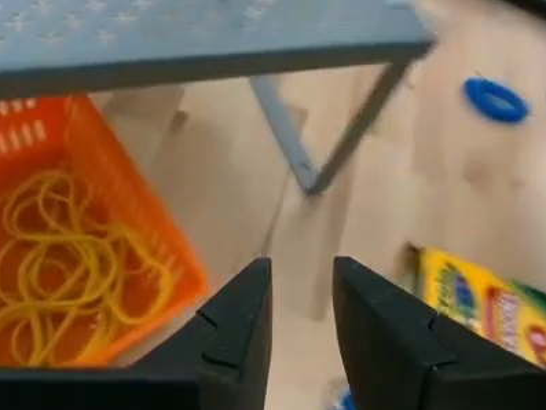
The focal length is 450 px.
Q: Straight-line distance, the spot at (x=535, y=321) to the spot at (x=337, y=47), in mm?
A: 231 millimetres or so.
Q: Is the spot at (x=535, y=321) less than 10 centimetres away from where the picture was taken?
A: No
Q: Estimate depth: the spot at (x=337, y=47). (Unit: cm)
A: Around 17 centimetres.
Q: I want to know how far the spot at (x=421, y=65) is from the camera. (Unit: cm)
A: Maybe 39 centimetres.
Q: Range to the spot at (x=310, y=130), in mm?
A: I'd say 319 millimetres.
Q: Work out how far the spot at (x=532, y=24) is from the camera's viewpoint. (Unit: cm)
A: About 49 centimetres from the camera.
